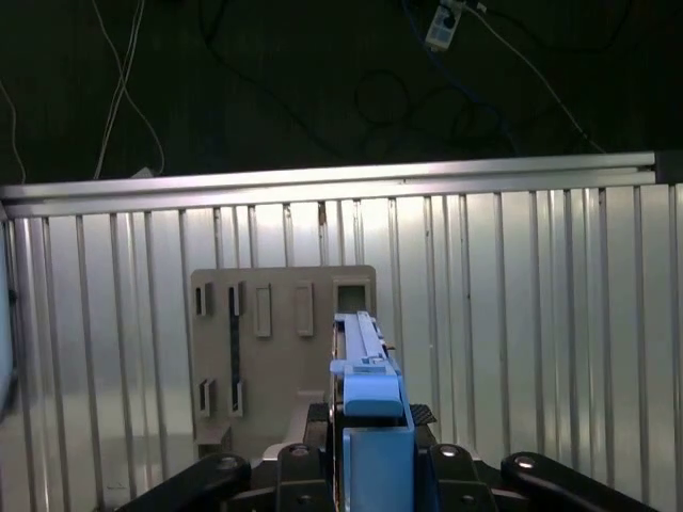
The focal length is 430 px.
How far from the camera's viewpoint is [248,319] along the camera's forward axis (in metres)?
0.474

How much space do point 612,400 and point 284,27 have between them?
1293 millimetres

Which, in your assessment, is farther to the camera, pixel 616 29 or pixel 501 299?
pixel 616 29

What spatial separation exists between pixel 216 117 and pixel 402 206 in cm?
102.1

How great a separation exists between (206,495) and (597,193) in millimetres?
515

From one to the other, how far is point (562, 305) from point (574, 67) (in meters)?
1.142

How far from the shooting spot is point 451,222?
479 millimetres

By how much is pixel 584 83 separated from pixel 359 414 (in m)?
1.513

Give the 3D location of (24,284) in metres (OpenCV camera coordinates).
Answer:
(-0.362, 0.027, 0.481)

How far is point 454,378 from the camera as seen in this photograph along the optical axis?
0.484 m

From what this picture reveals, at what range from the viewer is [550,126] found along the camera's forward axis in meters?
1.302

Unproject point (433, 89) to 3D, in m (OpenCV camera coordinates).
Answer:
(0.293, -0.529, 1.300)

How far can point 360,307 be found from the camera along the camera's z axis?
1.481ft

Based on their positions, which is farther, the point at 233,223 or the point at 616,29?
the point at 616,29

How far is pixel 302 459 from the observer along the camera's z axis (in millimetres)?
106

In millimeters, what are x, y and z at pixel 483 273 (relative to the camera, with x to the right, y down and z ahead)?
(165, 15, 481)

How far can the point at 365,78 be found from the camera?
1.301m

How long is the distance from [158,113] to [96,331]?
102.6 centimetres

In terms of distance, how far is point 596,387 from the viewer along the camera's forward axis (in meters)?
0.481

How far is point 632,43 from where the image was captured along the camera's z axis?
1292 mm
